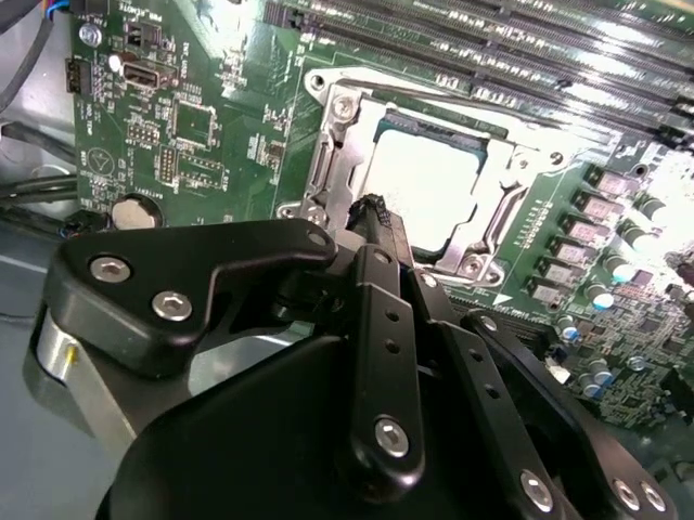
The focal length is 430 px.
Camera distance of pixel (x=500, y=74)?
about 0.150 m
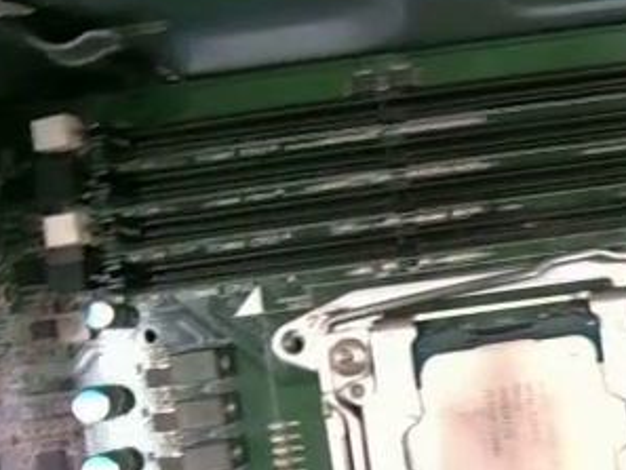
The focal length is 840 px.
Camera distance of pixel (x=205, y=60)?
about 0.202 m
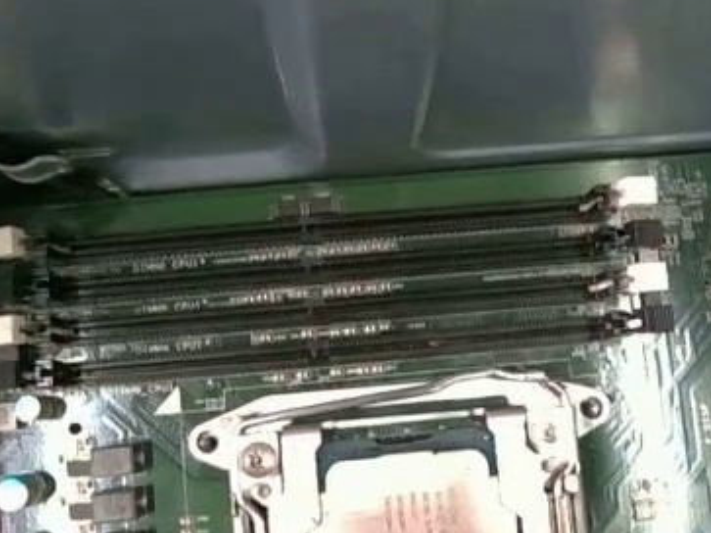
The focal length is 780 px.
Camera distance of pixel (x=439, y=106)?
about 0.165 m
